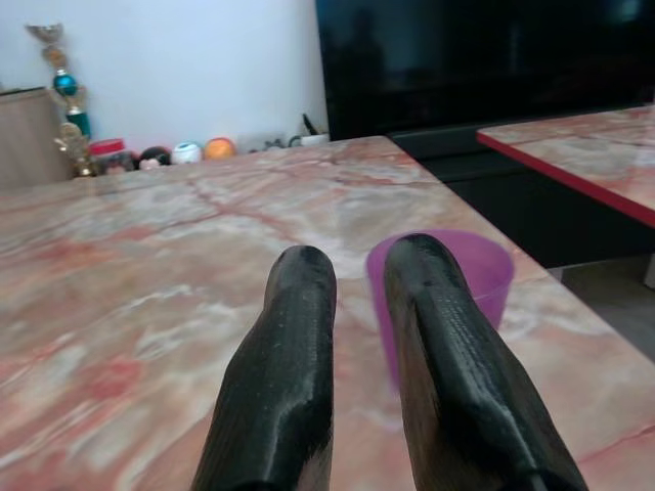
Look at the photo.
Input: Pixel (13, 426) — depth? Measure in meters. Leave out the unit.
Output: 0.253
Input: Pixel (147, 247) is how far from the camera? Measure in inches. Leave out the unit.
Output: 18.5
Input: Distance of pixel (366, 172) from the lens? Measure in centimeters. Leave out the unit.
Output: 61.3
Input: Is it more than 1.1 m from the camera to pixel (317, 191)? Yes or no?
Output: no
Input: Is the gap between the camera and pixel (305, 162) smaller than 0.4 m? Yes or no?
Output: no
